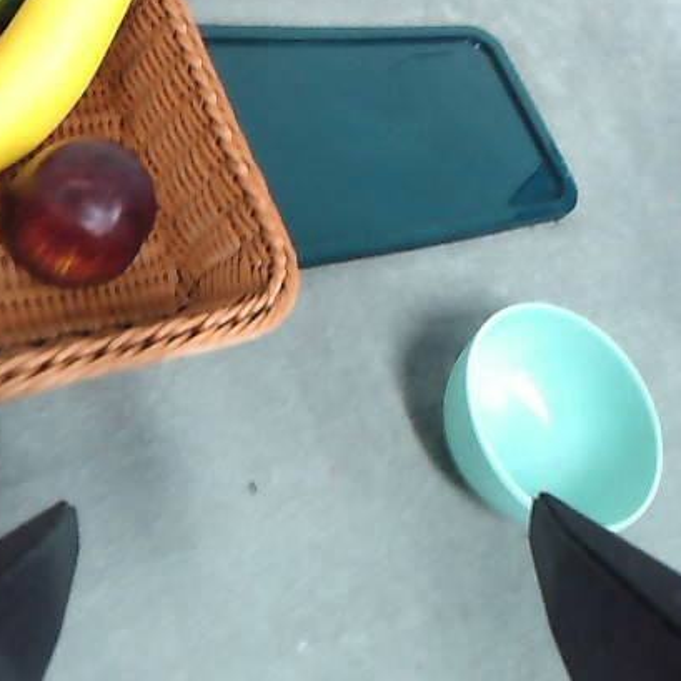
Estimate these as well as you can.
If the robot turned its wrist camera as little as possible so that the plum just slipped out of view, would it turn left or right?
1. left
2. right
2. right
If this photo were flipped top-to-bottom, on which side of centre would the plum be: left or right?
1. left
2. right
1. left
